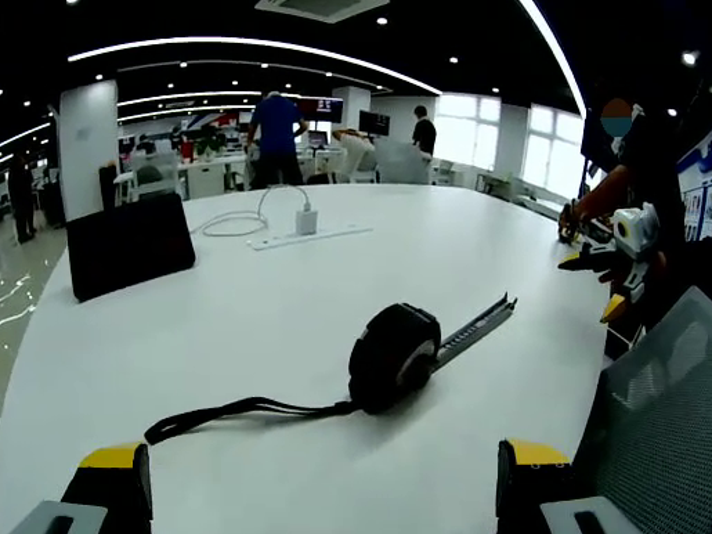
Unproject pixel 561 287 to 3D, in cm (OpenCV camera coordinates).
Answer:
(47.7, 2.9, 55.7)

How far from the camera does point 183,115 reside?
5.39m

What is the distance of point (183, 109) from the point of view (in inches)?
207.86

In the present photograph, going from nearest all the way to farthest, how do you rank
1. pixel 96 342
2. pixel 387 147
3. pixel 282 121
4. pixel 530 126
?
1. pixel 96 342
2. pixel 387 147
3. pixel 282 121
4. pixel 530 126

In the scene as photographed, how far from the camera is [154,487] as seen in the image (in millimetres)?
130

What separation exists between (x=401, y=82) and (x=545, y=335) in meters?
7.03

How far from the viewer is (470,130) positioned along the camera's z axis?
218.74 inches

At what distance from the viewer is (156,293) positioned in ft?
1.20

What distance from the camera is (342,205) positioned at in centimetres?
93.6

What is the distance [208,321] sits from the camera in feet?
1.06

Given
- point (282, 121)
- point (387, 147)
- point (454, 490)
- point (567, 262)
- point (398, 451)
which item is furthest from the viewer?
point (282, 121)

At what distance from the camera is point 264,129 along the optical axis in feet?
9.41

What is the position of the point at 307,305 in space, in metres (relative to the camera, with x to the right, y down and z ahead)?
(-0.064, 0.050, 0.380)

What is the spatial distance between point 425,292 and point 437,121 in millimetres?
6906

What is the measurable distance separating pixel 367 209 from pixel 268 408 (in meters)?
0.78

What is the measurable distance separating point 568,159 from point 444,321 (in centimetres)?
570.1

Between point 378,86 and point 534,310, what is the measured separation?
7127 mm

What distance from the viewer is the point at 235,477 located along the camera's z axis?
15.8 centimetres

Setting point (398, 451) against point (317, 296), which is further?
point (317, 296)

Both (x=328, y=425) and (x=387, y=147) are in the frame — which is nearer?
(x=328, y=425)

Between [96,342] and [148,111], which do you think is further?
[148,111]

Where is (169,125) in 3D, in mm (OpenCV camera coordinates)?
(-4198, -3481, 5259)

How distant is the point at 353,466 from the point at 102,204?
5567mm
